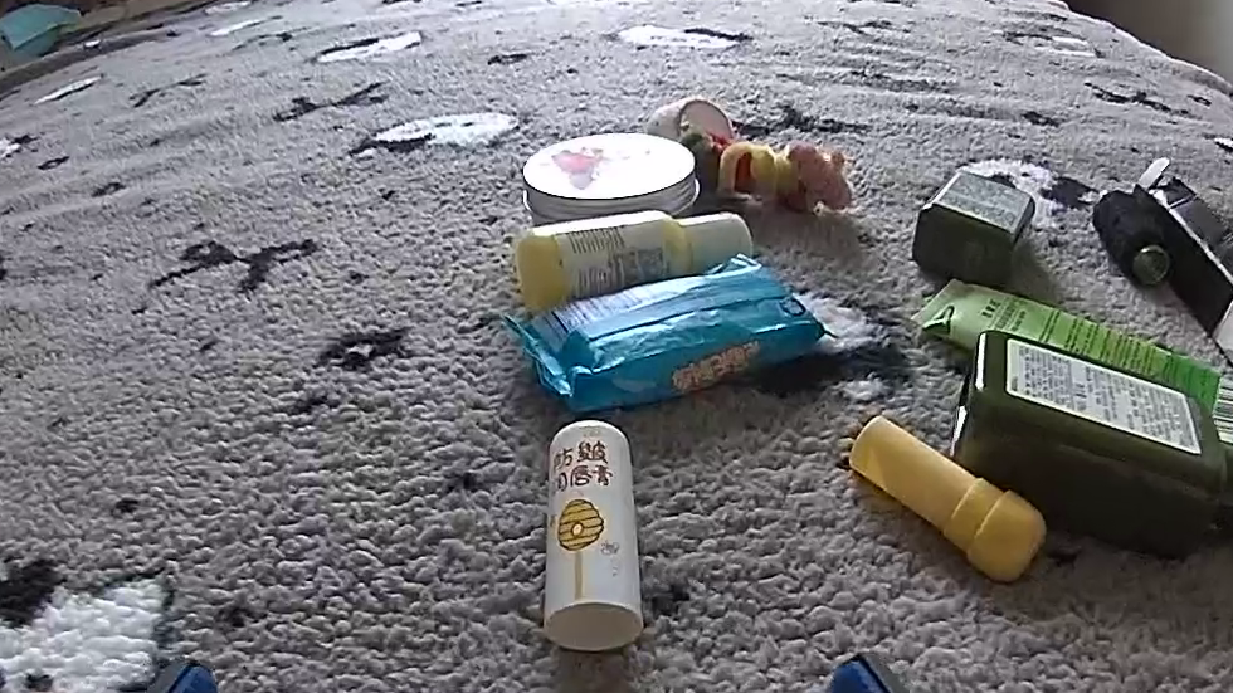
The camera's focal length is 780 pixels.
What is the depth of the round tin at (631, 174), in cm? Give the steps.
Actual size: about 6.5 cm
Endpoints: (522, 182), (693, 170)
Size in pixels = sqrt((693 - 522)^2 + (182 - 170)^2) = 171 px
Distance = focal length * actual size / size in pixels = 780 * 6.5 / 171 = 29.6 cm
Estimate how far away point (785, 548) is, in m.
0.176
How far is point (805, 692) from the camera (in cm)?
14.7
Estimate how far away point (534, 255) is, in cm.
24.3
